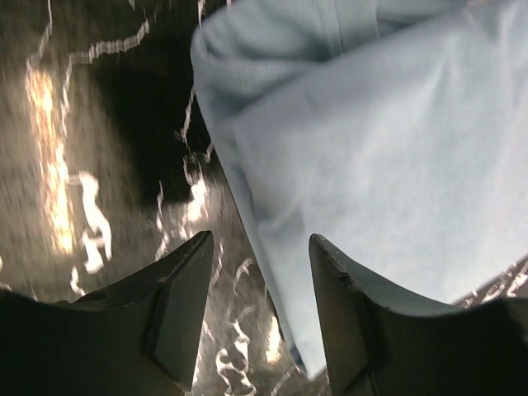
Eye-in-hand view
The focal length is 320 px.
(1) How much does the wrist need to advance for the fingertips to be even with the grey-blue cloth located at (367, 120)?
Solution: 4.3 cm
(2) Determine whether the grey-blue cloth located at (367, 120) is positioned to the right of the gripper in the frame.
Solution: yes
